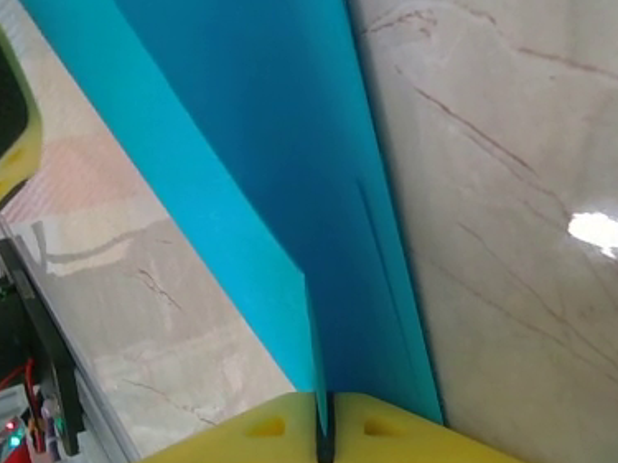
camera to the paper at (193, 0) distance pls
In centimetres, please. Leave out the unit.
7.9

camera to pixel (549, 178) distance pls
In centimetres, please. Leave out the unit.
6.1

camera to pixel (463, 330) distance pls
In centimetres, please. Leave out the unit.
7.7

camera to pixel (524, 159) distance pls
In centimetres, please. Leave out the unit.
6.2

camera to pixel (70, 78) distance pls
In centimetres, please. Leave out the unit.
21.2

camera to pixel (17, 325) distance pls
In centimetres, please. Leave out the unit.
41.5

